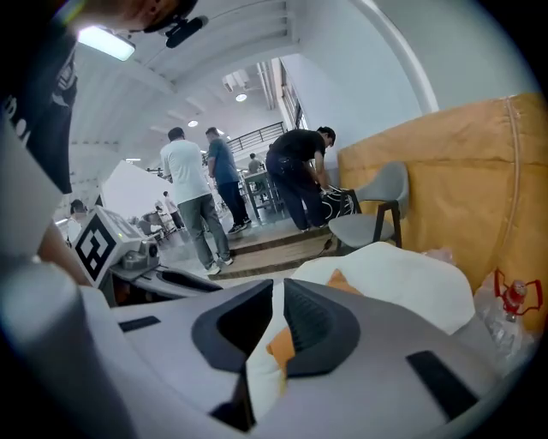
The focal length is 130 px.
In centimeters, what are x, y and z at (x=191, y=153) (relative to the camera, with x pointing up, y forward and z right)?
(68.2, 122.0, -93.5)

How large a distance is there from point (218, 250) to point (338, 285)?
1.464 m

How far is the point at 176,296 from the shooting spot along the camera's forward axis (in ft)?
0.328

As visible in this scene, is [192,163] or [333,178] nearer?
[192,163]

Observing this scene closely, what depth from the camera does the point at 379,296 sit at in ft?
0.875

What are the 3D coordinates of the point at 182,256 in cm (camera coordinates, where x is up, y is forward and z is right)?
(-81.2, 211.2, -177.2)

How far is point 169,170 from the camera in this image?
3.767 feet

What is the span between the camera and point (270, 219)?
85.46 inches

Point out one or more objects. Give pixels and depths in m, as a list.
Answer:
- cushion (342, 280): 0.365 m
- seat (353, 230): 0.718 m

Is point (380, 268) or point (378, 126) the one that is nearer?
point (380, 268)

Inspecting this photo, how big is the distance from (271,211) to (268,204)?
0.206 metres

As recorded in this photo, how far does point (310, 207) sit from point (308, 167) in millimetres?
412

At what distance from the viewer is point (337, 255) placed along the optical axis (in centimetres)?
109.7

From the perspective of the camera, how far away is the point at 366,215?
0.858m

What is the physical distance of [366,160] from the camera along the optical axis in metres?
0.916

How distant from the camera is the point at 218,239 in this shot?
4.869 ft

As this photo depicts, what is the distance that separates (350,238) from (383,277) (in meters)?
0.371
